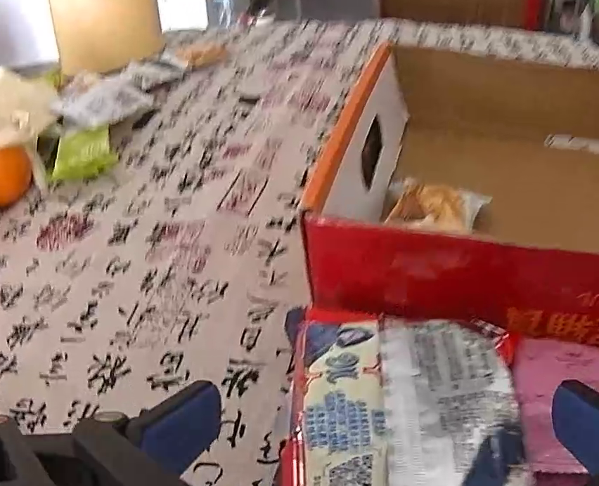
Where along the depth axis is pixel (124, 393), counting from the camera (centimeters)? -> Maybe 23.5cm.
Find the depth of pixel (457, 302). [centimeters] -> Depth: 21.4cm.
Looking at this photo, is pixel (414, 154) or pixel (112, 104) farther from where the picture was taken? -> Pixel (112, 104) is the farther one.
What's the camera's distance to pixel (497, 4) (centimeters)? -> I'd say 107.7cm.
